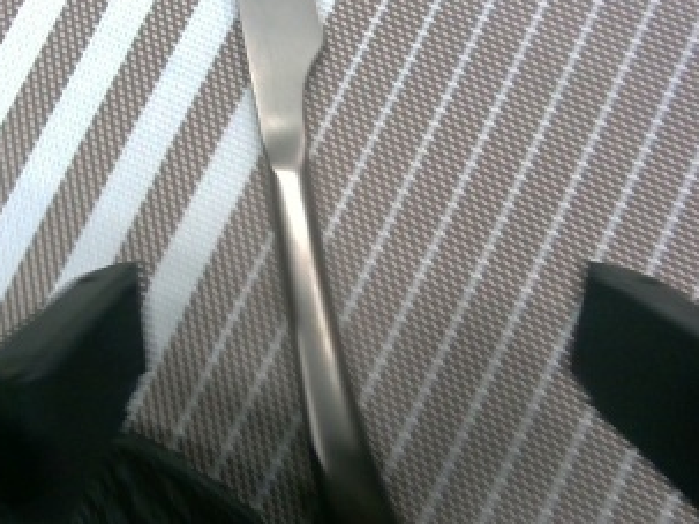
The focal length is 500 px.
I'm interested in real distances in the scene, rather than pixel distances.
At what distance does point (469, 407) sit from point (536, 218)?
0.051m

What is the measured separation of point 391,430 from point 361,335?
2.5 cm

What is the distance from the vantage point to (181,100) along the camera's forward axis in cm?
12.9

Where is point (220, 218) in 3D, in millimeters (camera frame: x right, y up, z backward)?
(-34, 11, -128)

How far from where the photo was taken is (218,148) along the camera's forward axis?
12.9cm

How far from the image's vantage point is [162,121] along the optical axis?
12.8cm

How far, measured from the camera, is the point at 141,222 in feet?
0.415

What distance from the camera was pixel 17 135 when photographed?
0.415 ft

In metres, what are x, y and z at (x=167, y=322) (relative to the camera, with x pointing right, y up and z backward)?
(-0.047, -0.015, -0.125)

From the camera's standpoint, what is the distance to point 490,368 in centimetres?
12.9

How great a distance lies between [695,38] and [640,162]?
0.037m

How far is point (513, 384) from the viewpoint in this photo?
0.129 m

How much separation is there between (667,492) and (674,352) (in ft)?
0.266

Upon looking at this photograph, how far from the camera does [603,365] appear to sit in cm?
8.7
